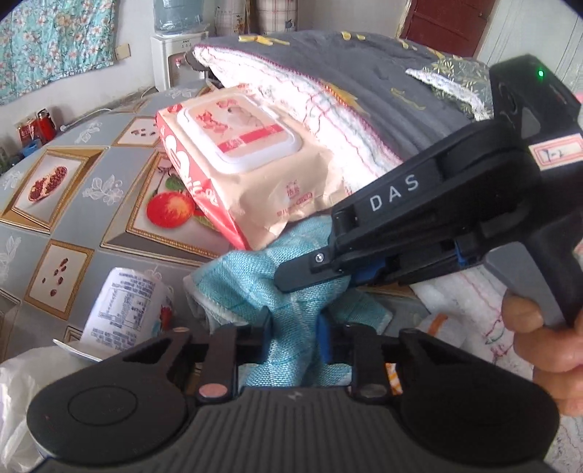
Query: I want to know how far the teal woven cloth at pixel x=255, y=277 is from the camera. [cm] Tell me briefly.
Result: 15.6 centimetres, roughly.
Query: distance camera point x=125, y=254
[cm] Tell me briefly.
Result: Around 19.4 centimetres.
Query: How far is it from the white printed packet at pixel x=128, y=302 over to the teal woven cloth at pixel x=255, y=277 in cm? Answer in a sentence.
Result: The distance is about 7.5 centimetres.
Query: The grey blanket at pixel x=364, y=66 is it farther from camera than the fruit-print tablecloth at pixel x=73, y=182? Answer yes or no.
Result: yes
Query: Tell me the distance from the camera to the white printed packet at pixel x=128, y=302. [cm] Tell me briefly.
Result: Estimated at 12.7 centimetres.
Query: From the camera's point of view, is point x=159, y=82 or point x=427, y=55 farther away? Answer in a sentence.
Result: The farther one is point x=159, y=82.
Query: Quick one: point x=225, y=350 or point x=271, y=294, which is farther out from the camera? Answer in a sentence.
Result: That would be point x=271, y=294.
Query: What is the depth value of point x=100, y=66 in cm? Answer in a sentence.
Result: The camera is 92.2 centimetres from point x=100, y=66.
